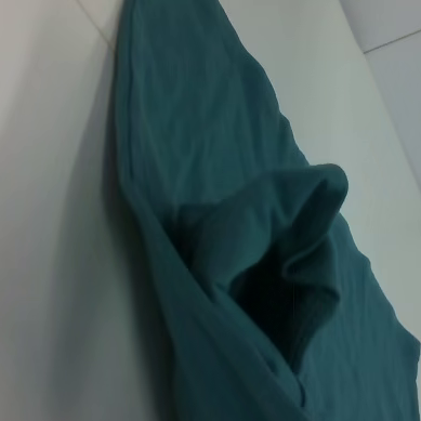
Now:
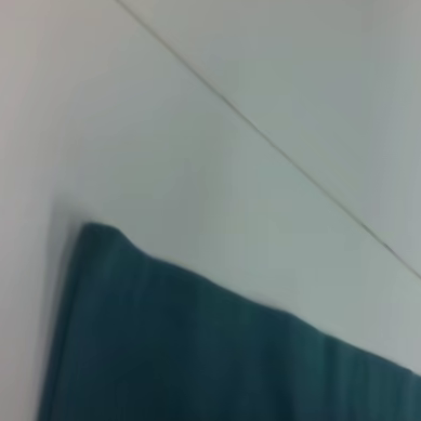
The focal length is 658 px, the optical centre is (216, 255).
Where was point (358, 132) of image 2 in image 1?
hidden
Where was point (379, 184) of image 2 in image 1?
hidden
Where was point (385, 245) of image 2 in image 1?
hidden
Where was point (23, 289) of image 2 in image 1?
out of view
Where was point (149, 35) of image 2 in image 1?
[90, 22]
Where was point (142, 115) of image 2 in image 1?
[77, 94]
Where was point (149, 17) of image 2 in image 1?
[92, 7]
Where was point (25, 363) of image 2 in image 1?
out of view
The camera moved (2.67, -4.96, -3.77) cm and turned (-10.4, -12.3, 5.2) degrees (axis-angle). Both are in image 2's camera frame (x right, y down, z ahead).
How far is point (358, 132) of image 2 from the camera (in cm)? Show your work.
In image 1: hidden, so can't triangulate
Estimated depth: about 46.5 cm
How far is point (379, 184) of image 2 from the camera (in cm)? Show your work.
In image 1: hidden, so can't triangulate
Estimated depth: about 47.2 cm
